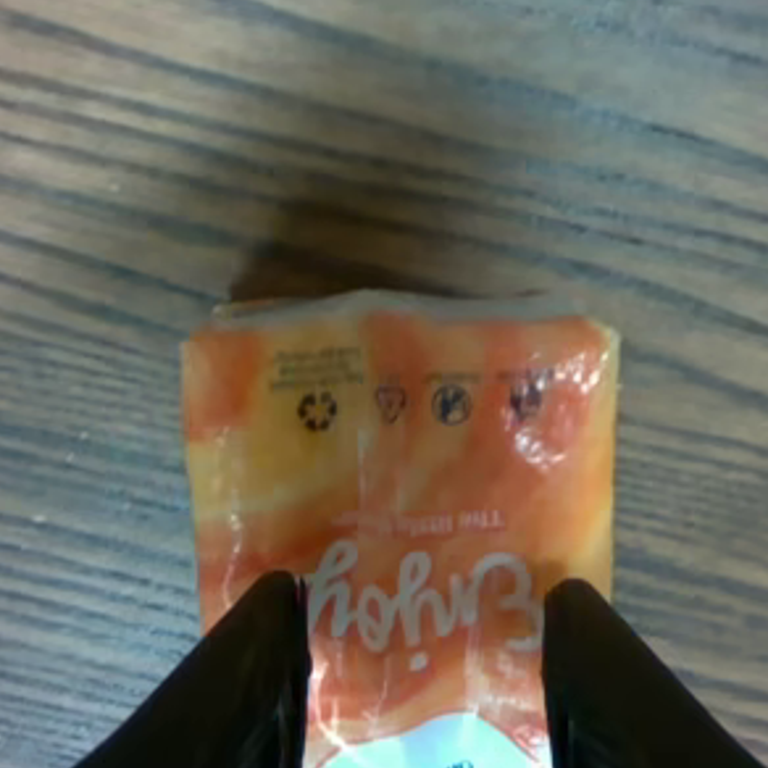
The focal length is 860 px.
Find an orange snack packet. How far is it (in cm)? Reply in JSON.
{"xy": [398, 416], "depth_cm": 9.9}
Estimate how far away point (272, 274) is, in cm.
12.2
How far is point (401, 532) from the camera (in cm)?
9.9
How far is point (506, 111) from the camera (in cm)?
11.9
